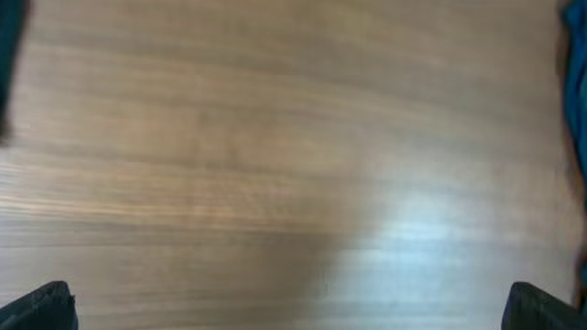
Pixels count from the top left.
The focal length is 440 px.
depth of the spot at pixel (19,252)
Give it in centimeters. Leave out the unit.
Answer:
32.3
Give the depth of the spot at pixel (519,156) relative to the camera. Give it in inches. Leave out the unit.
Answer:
22.2
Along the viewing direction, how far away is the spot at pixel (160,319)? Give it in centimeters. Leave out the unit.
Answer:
35.7
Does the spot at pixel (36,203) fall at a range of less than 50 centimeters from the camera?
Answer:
yes
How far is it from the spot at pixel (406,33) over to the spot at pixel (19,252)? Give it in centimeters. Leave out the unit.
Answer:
44.0
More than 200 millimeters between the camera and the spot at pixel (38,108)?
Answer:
yes
